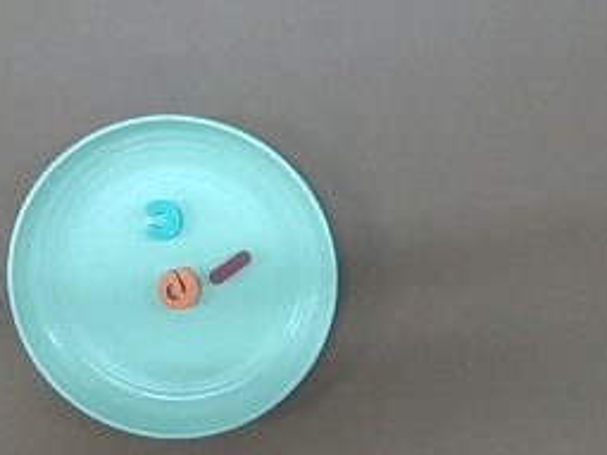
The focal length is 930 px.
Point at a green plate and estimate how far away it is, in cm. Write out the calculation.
Pixel: (151, 368)
Opposite edges: (56, 160), (288, 392)
Apparent span = √((288 − 56)² + (392 − 160)²) = 328 px
True span ≈ 19.8 cm
Distance from the camera = focal length × true span ÷ apparent span = 930 × 19.8 ÷ 328 = 56.1 cm
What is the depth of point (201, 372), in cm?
57.5
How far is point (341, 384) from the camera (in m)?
0.583
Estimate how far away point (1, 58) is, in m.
0.562
